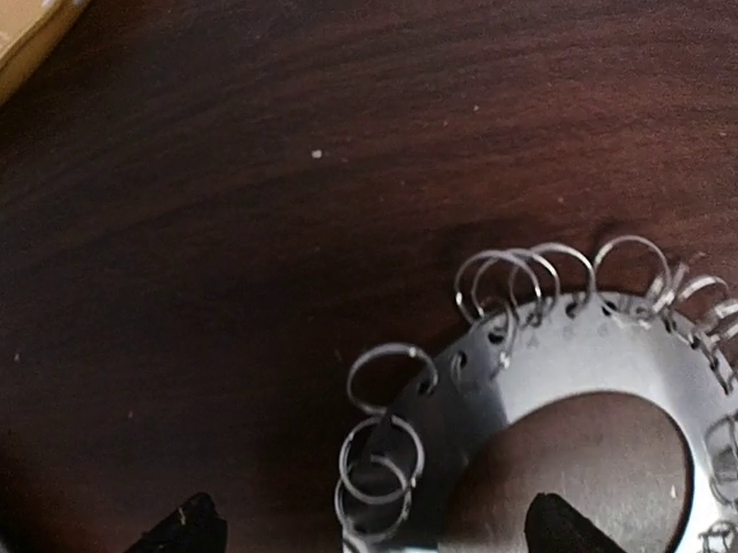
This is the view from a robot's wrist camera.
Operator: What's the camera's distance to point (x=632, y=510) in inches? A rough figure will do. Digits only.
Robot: 4
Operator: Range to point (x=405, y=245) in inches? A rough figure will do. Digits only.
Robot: 4
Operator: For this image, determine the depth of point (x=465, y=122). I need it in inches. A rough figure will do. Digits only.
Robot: 5
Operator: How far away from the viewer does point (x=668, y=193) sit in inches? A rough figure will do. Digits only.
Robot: 4
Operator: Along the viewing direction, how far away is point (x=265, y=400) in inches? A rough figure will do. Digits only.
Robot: 4
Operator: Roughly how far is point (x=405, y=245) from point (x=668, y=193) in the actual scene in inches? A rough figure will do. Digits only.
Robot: 3
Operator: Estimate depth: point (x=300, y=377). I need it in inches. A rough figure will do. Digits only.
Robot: 4
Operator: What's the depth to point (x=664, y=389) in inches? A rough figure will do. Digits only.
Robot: 4
